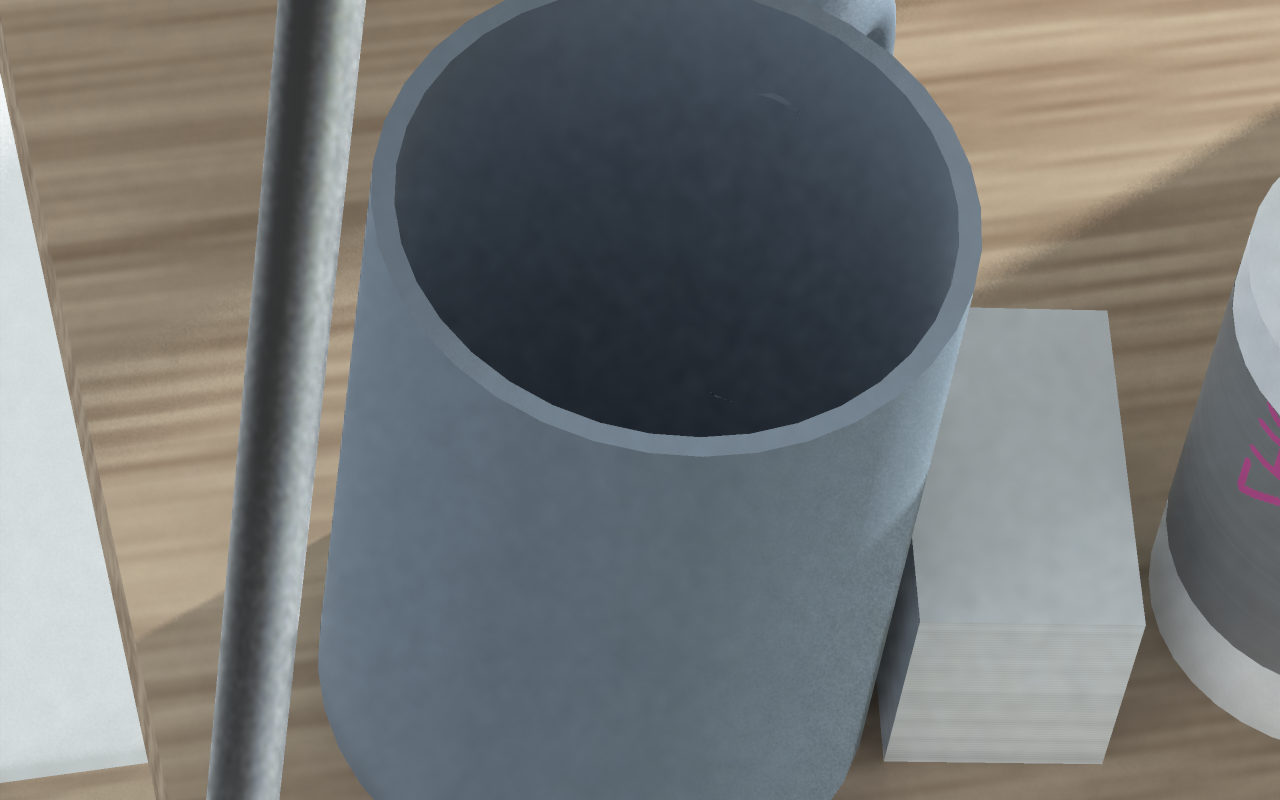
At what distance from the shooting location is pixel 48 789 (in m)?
1.138

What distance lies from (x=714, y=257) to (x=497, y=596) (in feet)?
0.253

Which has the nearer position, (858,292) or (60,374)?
(858,292)

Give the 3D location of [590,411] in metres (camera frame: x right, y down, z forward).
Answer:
(-0.007, 0.002, 0.867)

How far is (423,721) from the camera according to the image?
81.2cm

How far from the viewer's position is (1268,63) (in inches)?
36.83

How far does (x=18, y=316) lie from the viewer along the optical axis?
3.994 ft

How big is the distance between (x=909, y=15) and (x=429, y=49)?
76mm

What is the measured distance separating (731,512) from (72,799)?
0.404 metres

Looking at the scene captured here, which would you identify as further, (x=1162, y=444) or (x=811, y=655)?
(x=1162, y=444)

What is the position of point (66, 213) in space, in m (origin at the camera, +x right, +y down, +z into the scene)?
(-0.086, -0.028, 0.893)

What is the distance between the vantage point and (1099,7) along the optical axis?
0.938 meters

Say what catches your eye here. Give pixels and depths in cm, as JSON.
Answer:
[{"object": "mug", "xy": [652, 302], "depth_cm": 84.5}]

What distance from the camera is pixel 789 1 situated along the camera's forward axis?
0.790 m

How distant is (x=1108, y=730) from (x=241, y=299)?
0.146 meters

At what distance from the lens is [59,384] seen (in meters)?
1.209

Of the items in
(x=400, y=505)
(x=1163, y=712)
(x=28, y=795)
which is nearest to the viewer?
(x=400, y=505)

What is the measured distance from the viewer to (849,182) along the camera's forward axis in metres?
0.806
